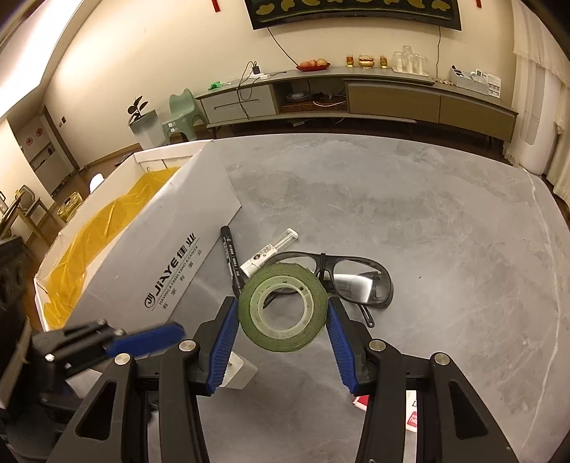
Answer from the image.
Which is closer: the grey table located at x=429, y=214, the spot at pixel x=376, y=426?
The spot at pixel x=376, y=426.

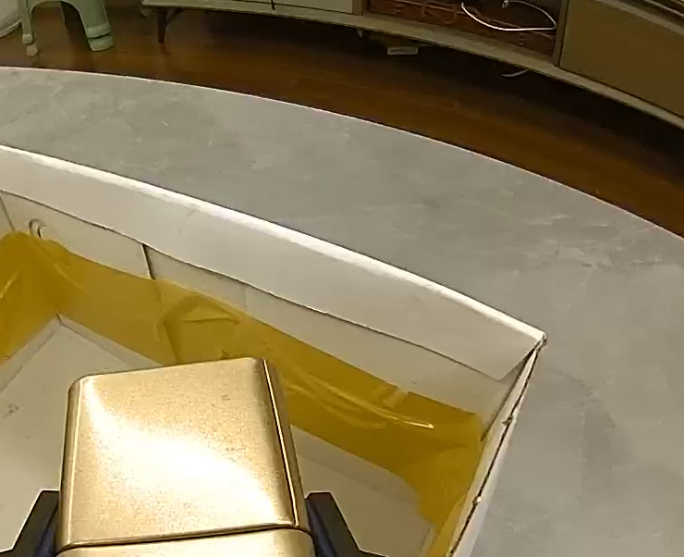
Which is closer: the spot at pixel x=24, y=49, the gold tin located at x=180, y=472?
The gold tin located at x=180, y=472.

